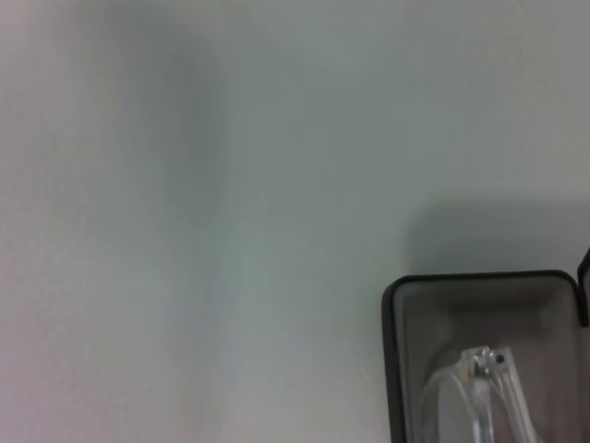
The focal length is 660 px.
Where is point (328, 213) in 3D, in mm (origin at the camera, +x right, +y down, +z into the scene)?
(13, -3, 245)

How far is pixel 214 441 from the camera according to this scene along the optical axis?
0.227 metres

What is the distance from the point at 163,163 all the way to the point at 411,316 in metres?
0.105

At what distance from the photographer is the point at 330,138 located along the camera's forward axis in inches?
9.86

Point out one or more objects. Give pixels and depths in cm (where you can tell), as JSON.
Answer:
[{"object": "case", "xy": [391, 383], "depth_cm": 22.9}, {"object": "clear glasses", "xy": [479, 406]}]

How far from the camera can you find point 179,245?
0.238 meters

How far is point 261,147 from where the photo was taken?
0.811 ft

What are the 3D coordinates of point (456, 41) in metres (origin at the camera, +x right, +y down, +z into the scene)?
(0.065, -0.072, 0.262)

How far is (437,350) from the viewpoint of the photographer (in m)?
0.227

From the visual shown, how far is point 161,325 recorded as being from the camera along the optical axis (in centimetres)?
23.2

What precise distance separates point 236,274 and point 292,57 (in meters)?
0.087

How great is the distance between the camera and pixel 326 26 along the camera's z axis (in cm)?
25.8

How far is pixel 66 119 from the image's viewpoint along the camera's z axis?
242 millimetres

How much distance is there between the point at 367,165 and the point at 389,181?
1.0 cm
